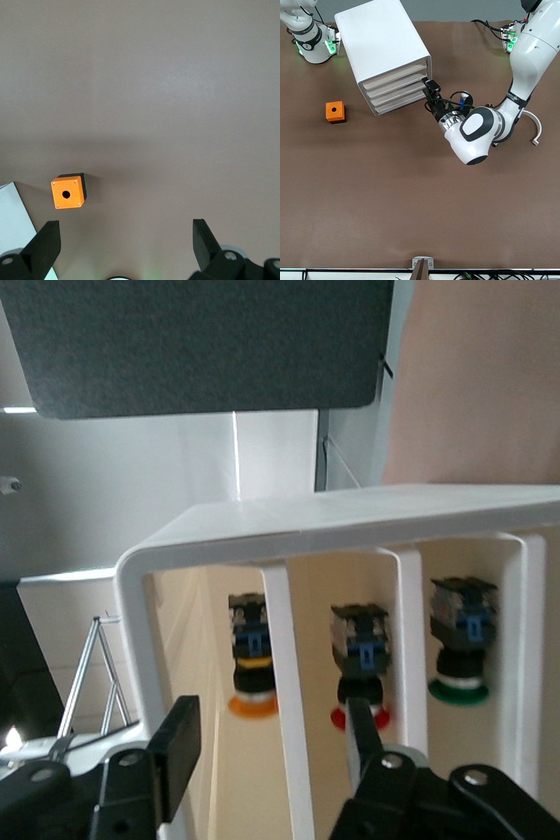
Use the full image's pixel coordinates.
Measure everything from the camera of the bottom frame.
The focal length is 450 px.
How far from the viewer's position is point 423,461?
0.56 meters

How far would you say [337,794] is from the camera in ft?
1.00

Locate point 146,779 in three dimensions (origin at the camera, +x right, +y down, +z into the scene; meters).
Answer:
(-0.032, 0.052, 0.107)

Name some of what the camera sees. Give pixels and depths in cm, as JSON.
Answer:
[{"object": "green-capped button", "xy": [461, 653], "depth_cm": 27.8}, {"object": "red-capped button", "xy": [362, 678], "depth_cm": 27.9}]

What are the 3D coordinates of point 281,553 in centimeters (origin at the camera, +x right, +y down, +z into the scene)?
(0.1, -0.3, 20.3)

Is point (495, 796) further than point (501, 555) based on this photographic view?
No

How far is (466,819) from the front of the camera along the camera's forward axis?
3.90 inches

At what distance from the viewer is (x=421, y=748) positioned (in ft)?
0.79

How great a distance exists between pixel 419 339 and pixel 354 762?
21.52 inches

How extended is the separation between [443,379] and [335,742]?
15.74 inches

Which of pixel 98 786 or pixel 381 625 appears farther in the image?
pixel 381 625

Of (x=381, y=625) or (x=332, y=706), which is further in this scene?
(x=332, y=706)

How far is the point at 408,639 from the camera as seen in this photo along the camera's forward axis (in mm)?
229

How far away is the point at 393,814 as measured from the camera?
8.7 centimetres

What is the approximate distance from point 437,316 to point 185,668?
1.522ft

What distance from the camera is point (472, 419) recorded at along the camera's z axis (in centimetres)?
43.8

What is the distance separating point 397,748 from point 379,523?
109 millimetres

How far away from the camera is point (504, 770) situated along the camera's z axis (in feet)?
0.89
